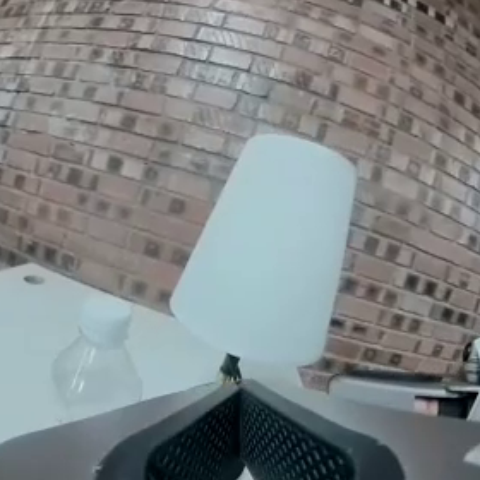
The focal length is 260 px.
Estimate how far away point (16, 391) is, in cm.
26.7
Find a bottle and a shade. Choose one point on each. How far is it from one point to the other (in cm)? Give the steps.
Bottle: at (93, 359), depth ≈ 14.5 cm
Shade: at (268, 251), depth ≈ 18.7 cm
Offset across the image ≈ 13.3 cm
Depth offset = 18.7 - 14.5 = 4.2 cm
Straight-line distance = sqrt(offset across the image^2 + depth offset^2) = sqrt(13.3^2 + 4.2^2) = 13.9 cm
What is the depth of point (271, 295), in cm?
18.5
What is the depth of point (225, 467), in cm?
8.9
